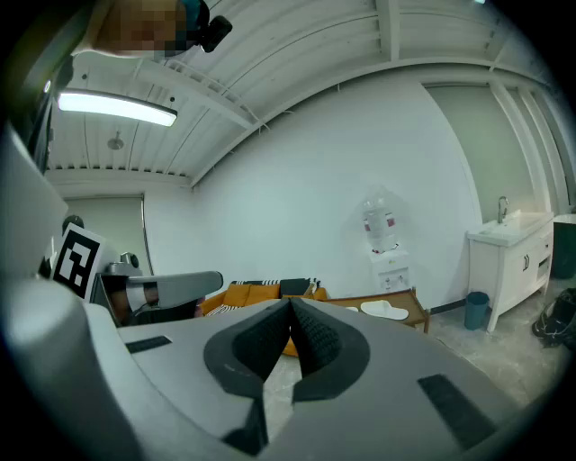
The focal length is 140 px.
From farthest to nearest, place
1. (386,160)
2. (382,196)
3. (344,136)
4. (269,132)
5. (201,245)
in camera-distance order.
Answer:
1. (201,245)
2. (269,132)
3. (344,136)
4. (386,160)
5. (382,196)

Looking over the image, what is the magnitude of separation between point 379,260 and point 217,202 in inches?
97.50

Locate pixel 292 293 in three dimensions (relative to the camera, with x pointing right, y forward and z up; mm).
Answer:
(19, 1522, -722)

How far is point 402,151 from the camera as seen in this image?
37.55 inches

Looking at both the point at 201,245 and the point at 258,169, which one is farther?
the point at 201,245

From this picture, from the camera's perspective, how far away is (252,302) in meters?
1.59

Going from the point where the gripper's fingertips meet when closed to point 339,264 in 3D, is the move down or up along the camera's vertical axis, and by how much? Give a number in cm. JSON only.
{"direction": "down", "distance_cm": 28.4}

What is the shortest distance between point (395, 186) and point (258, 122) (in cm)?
179.2

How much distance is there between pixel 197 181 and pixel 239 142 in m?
1.33

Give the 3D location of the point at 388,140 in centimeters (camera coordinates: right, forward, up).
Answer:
(94.9, 99.9, 89.3)

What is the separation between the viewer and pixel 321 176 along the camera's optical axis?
4.449 ft

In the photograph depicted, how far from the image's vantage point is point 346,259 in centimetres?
131.6

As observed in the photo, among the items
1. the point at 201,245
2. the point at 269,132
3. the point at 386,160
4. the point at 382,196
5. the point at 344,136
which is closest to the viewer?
the point at 382,196

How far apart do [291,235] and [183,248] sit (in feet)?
6.83

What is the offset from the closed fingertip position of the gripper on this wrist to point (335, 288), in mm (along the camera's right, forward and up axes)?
(499, 1285, -570)

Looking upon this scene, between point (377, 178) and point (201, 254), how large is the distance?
3.04 metres

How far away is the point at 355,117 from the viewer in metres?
1.11

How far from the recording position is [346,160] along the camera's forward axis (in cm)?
122.2

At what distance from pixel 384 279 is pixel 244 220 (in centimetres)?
182.6

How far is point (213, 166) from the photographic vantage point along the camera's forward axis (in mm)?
2244

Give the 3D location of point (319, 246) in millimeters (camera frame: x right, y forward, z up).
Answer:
(318, 1439, -155)

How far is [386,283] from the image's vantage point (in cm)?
91.0

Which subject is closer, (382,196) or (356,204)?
(382,196)

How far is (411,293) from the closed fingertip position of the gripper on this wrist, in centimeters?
95.2

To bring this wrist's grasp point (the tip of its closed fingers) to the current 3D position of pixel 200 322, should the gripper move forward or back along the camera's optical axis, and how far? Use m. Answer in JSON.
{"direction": "back", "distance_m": 0.047}

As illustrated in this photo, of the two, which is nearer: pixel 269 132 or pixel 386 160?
pixel 386 160

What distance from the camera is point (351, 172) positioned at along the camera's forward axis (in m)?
1.21
